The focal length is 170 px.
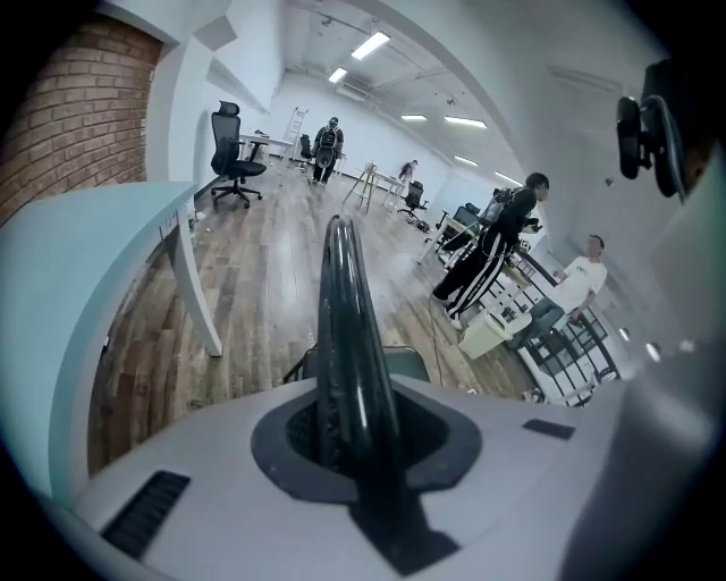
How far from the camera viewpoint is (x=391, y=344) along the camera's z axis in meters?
1.162

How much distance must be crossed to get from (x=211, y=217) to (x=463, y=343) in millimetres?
2737

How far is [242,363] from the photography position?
27.16 inches

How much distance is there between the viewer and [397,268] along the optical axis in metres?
2.036

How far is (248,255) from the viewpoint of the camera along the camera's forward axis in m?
1.200

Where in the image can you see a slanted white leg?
(194, 288)

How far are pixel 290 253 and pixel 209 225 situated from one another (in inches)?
34.92

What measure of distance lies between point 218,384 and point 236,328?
0.307m

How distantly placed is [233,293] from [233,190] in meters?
1.620

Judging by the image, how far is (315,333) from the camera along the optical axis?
3.250 feet

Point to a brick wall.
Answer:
(81, 102)

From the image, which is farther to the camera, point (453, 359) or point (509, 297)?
point (509, 297)

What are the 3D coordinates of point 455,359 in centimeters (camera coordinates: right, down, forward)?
(80.0, 58.8, 128.3)

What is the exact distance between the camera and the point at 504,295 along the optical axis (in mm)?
1893

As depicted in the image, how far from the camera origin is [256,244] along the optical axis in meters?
1.327

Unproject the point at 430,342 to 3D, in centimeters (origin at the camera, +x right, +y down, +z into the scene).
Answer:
(57.6, 43.4, 132.6)

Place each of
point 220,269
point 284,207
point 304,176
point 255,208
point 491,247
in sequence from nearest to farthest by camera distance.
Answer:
point 220,269
point 491,247
point 255,208
point 284,207
point 304,176

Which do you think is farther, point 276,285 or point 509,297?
point 509,297

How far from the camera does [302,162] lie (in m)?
4.674

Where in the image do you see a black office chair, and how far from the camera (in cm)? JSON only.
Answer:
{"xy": [235, 153], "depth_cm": 141.2}
